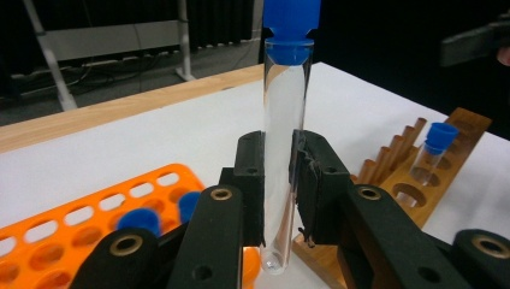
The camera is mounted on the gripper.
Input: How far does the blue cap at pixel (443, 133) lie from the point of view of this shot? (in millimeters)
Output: 175 millimeters
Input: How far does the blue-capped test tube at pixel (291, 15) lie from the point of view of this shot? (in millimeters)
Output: 65 millimeters
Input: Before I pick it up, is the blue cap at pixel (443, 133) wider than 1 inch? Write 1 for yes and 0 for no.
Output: 0
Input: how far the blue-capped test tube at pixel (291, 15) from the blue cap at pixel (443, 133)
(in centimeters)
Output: 16 centimeters
